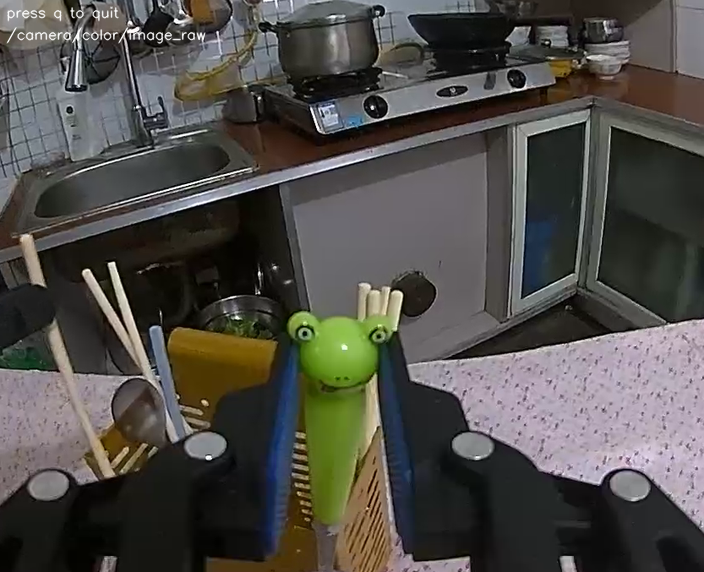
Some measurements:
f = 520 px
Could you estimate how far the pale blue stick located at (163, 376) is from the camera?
303 millimeters
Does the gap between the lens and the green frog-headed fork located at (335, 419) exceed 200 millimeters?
no
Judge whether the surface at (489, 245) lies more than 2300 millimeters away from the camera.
no
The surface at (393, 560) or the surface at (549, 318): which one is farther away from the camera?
the surface at (549, 318)
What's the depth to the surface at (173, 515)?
66 millimeters
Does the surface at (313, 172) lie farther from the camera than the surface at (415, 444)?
yes
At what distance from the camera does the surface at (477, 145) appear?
1241 millimeters
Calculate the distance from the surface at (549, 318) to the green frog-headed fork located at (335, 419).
1611 millimeters
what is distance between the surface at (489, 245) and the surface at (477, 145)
303 millimeters
